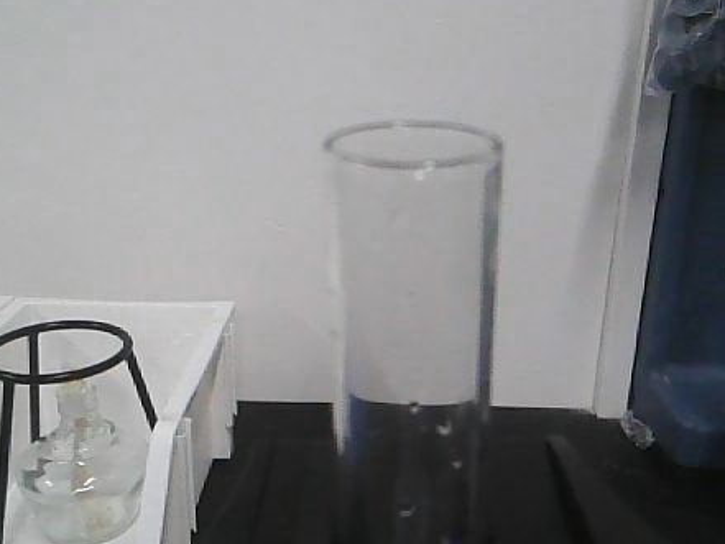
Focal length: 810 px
Less than 0.06 metres from the camera: is that where pixel [429, 227] is? Return a boolean.
Answer: False
Measure the straight-line distance from pixel [242, 257] to pixel [429, 227]. Answer in a sentence.
Answer: It's about 0.570 metres.
Between pixel [618, 175] and pixel [378, 2], what's the distance? Answer in a sentence.
Answer: My estimate is 0.223 metres.
What is the depth value of pixel [242, 257]? Answer in a sentence.
Answer: Pixel [242, 257] sits about 0.656 metres away.
depth from camera for pixel [600, 209]
Tell me briefly.
Answer: Roughly 0.630 metres.
Give me the depth of pixel [219, 94]. Tell me briefly.
Answer: 0.615 metres.
Estimate depth: pixel [618, 175]. Tell me briefly.
Answer: Approximately 0.621 metres.
What distance separates pixel [163, 188] from pixel [219, 94]? Tell me briefly.
Answer: Approximately 0.086 metres.
